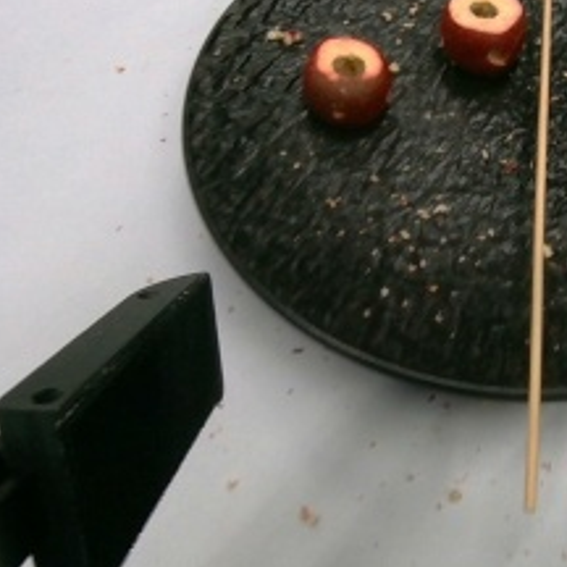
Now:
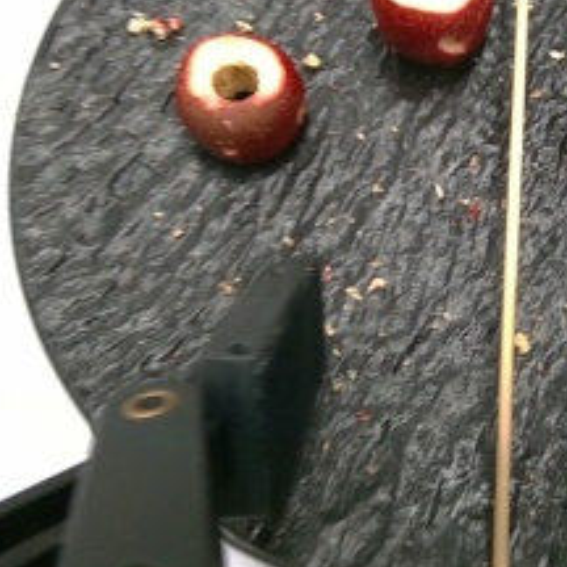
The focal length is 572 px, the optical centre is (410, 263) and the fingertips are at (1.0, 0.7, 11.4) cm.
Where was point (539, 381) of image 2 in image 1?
[559, 276]
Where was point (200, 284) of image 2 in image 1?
[312, 200]
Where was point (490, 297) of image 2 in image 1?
[522, 222]
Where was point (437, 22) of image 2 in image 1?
[488, 39]
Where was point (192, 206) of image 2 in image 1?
[308, 151]
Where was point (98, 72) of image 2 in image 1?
[244, 61]
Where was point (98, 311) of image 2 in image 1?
[241, 205]
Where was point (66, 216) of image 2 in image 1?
[220, 146]
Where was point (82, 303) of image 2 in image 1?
[230, 199]
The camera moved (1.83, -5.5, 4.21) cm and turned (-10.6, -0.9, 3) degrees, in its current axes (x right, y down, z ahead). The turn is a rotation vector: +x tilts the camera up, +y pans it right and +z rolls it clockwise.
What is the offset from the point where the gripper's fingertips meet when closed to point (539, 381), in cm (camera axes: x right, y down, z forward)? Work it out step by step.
Match in image 1: (559, 276)
Lens distortion: small
Without the rotation = (559, 276) rotated by (10.6, 0.9, -3) degrees = (569, 161)
Shift in y = 161 - 381 = -220 px
Pixels from centre = 161 - 263 = -102 px
Depth = (focal length * move down - pixels from centre * move ahead) / shift = (572 * (-5.5) - (-102) * 4.21) / (-220) = (-3146 - (-429.42)) / (-220) = -2716.58 / (-220) = 12.3 cm
Right of the camera = (x - centre x) * depth / focal length = (539 - 410) * 12.3 / 572 = 2.8 cm
Down from the camera = (y - centre y) * depth / focal length = (381 - 263) * 12.3 / 572 = 2.5 cm
Offset = (right, down, depth) - fingertips = (2.8, 2.5, 12.3) - (1.0, 0.7, 11.4) = (1.8, 1.8, 0.9) cm
Between the fingers? no
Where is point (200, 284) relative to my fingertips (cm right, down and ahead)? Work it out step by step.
Match in image 1: (312, 200)
Lens distortion: small
Without the rotation = (312, 200) rotated by (10.6, 0.9, -3) degrees = (312, 95)
Shift in y = 95 - 284 = -189 px
Pixels from centre = 95 - 263 = -168 px
Depth = (focal length * move down - pixels from centre * move ahead) / shift = (572 * (-5.5) - (-168) * 4.21) / (-189) = (-3146 - (-707.28)) / (-189) = -2438.72 / (-189) = 12.9 cm
Right of the camera = (x - centre x) * depth / focal length = (200 - 410) * 12.9 / 572 = -4.7 cm
Down from the camera = (y - centre y) * depth / focal length = (284 - 263) * 12.9 / 572 = 0.5 cm
Offset = (right, down, depth) - fingertips = (-4.7, 0.5, 12.9) - (1.0, 0.7, 11.4) = (-5.7, -0.2, 1.5) cm
Between the fingers? no
